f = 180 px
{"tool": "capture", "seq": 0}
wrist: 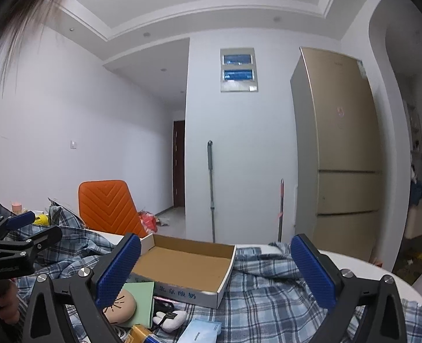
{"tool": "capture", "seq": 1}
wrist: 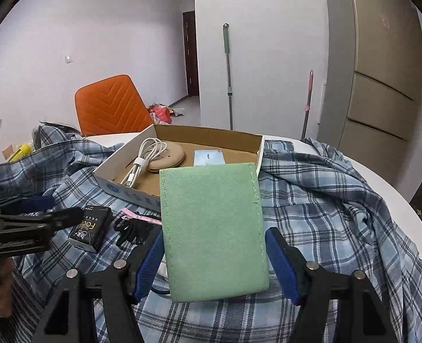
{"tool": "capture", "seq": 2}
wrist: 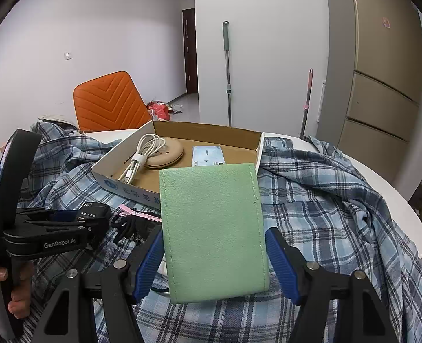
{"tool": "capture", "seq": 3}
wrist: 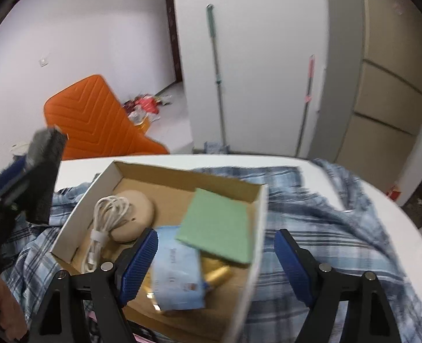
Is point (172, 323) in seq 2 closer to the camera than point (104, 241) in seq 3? yes
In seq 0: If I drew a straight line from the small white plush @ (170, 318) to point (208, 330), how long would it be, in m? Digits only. 0.06
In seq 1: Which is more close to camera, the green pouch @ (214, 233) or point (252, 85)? green pouch @ (214, 233)
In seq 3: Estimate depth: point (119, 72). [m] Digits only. 1.96
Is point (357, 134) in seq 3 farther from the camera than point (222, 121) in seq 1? no
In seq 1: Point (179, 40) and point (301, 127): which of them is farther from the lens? point (179, 40)
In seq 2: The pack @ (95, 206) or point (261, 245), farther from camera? pack @ (95, 206)
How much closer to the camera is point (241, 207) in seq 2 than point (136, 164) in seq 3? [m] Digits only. 0.14
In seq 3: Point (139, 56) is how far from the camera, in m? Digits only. 2.27
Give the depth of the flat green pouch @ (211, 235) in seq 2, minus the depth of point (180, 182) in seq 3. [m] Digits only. -0.14
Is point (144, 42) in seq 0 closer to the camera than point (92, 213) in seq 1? no
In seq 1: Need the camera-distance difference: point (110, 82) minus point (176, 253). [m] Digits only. 0.65
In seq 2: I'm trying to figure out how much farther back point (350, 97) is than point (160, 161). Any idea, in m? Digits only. 0.32
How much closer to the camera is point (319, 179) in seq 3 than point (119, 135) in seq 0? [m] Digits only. 2.12
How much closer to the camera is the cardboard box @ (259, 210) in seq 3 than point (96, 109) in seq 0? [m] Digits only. 1.65
